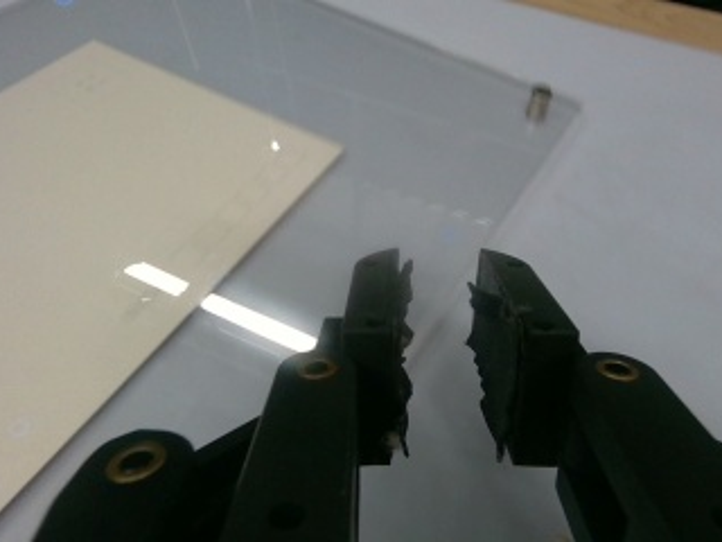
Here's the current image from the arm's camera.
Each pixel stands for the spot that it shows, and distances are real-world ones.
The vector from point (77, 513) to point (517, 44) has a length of 24.9 centimeters.
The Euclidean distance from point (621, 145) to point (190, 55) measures 19.2 centimeters.
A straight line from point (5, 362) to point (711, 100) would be 28.2 centimeters long.
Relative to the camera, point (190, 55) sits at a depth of 22.7 centimeters.
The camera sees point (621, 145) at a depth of 19.2 centimeters.
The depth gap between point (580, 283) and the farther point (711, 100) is 5.3 centimeters.
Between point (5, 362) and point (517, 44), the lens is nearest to point (5, 362).
